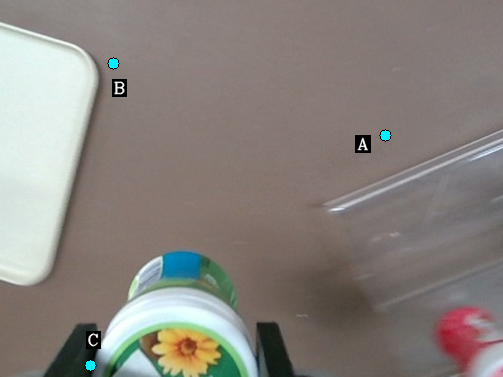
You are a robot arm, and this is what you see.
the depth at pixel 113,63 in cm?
46.5 cm, roughly.
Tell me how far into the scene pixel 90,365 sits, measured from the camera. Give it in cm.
I'd say 13.4 cm.
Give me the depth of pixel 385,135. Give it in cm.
It's roughly 48.9 cm from the lens.
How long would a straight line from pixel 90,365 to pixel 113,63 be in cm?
They're about 38.9 cm apart.
